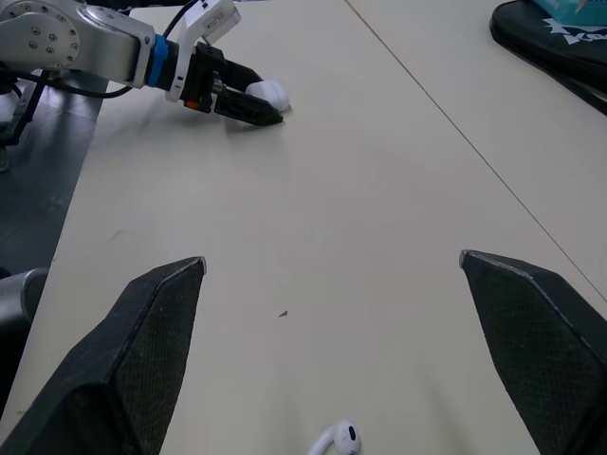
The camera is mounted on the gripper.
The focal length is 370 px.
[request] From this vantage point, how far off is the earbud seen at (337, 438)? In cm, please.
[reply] Looking through the camera, the earbud seen at (337, 438) is about 19.9 cm away.
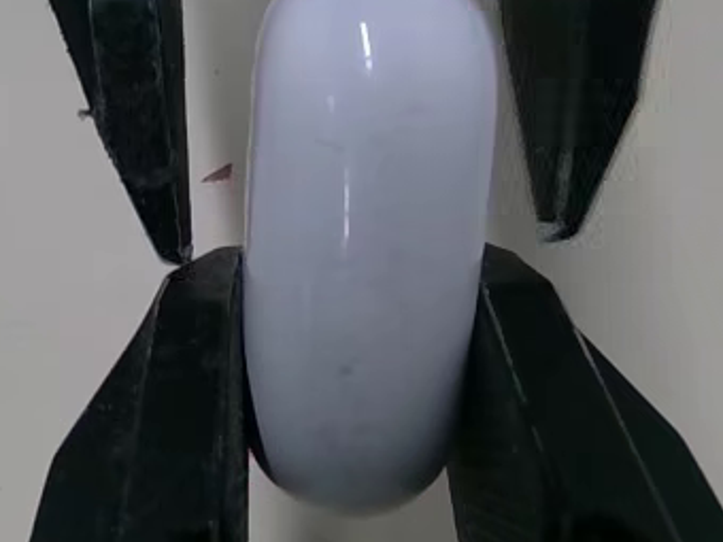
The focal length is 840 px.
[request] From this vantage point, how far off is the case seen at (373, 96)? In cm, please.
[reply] Looking through the camera, the case seen at (373, 96) is about 6.7 cm away.
